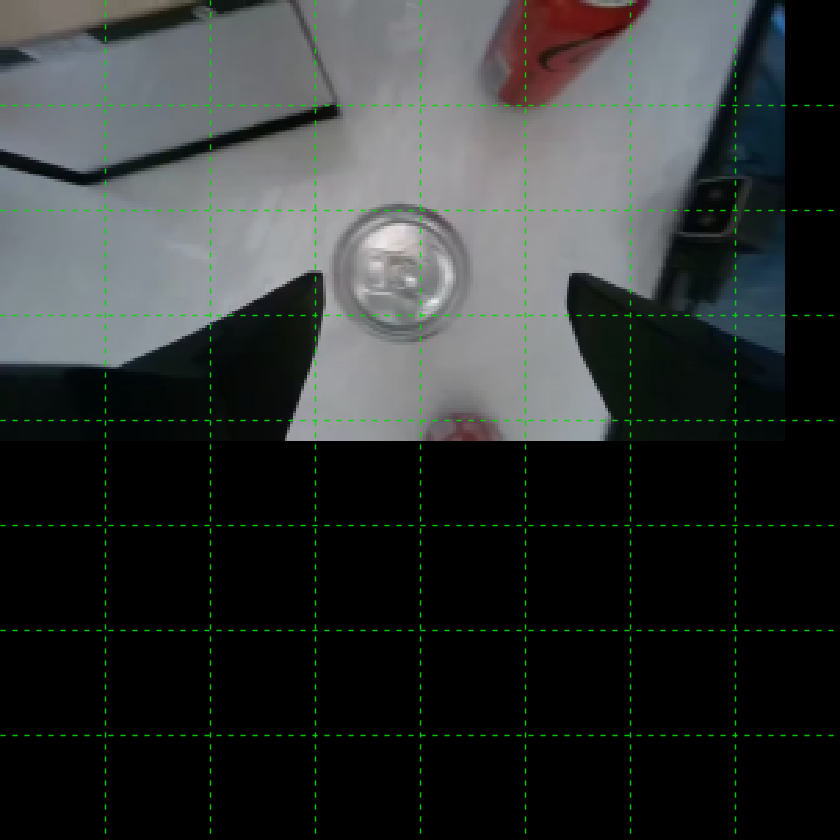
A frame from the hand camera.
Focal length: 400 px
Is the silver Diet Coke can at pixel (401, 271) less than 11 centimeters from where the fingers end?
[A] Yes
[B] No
[A]
